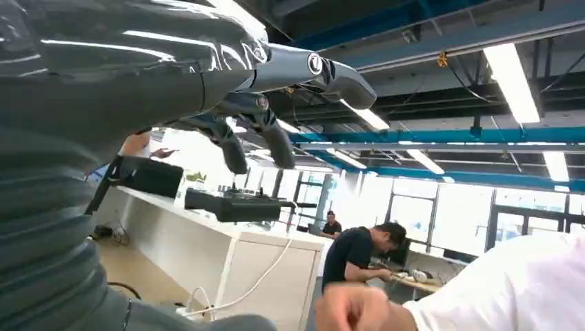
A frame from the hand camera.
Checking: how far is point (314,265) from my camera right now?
50.9 cm
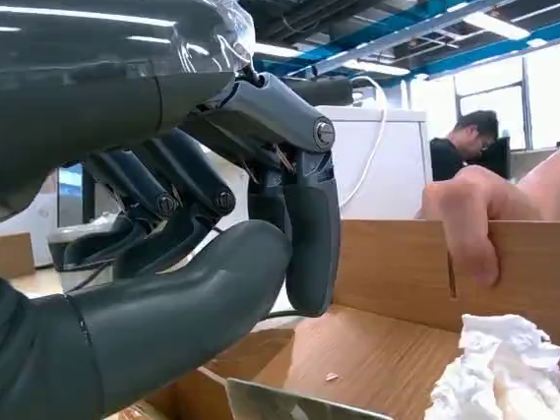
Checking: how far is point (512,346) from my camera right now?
13.1 cm
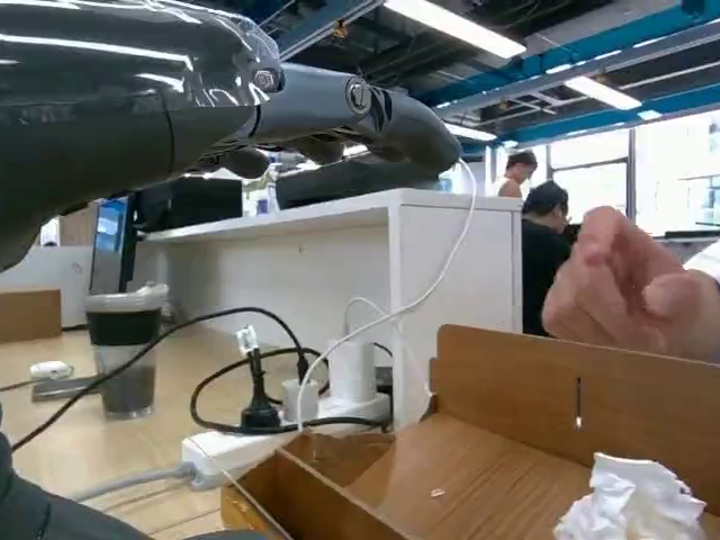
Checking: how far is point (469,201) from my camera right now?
48.1 cm
